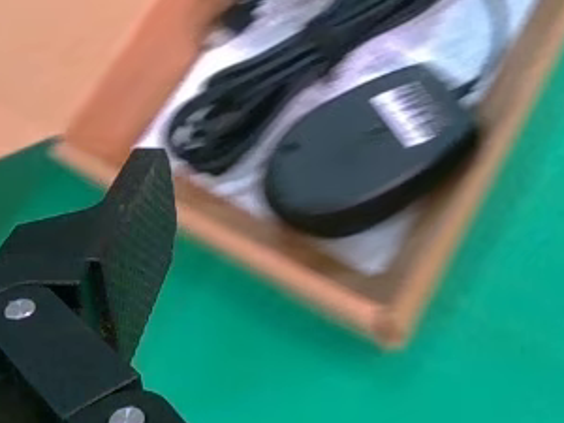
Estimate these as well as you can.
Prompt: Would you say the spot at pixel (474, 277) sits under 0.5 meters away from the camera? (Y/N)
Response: Y

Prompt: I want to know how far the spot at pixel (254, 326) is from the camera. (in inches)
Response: Somewhere near 14.8 inches.

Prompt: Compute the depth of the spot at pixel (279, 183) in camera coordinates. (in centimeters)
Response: Approximately 36.8 centimeters.

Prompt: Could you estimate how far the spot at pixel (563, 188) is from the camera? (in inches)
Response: Depth: 13.4 inches.

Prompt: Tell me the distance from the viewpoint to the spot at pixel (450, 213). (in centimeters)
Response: Around 34.5 centimeters.

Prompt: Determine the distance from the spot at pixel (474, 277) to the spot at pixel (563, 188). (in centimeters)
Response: About 5.4 centimeters apart.

